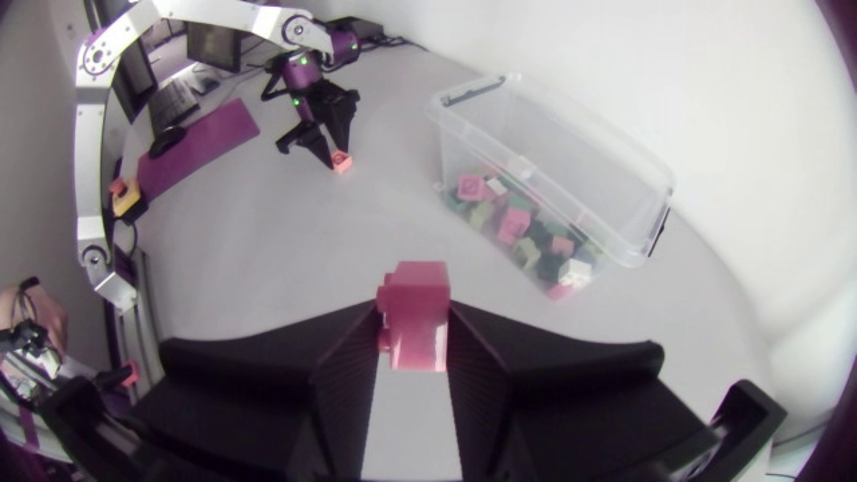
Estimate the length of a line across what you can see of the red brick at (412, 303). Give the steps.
Physical size ≈ 3.8 cm
Opposite edges: (412, 261), (412, 370)
Apparent size = 370 - 261 = 109 px
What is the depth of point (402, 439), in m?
0.270
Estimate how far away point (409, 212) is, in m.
0.454
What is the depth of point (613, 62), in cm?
44.5
